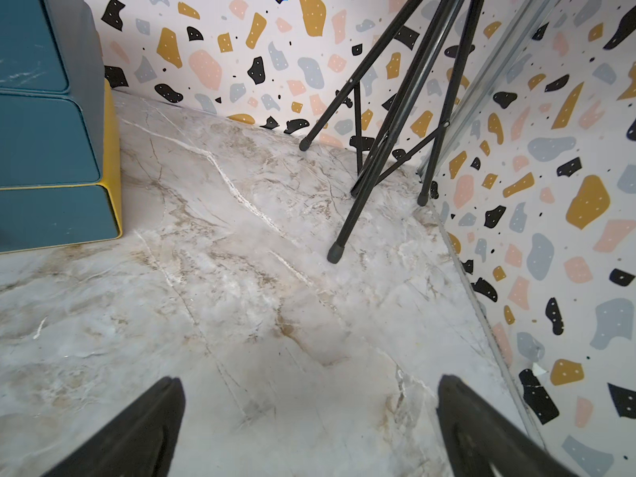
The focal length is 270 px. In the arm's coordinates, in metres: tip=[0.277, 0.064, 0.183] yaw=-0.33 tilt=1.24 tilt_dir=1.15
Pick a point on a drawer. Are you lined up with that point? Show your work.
Drawer: at (7, 140)
Spot straight below the gripper: (259, 457)
Offset right in the picture ≈ -0.213 m
Offset up in the picture ≈ 0.146 m
Picture right, in the arm's axes = (cos(yaw), sin(yaw)) = (cos(-0.33), sin(-0.33)) = (0.946, -0.324)
Picture up, in the arm's axes = (-sin(yaw), cos(yaw)) = (0.324, 0.946)
Move = offset right × picture right + offset up × picture up = -0.213 × (0.946, -0.324) + 0.146 × (0.324, 0.946) = (-0.154, 0.207) m
New position = tip + move = (0.277, 0.064) + (-0.154, 0.207) = (0.123, 0.271) m
Distance to move = √((-0.154)² + 0.207²) = 0.258 m
Lined up (within 0.02 m)? 0.258 ≥ 0.02, so no
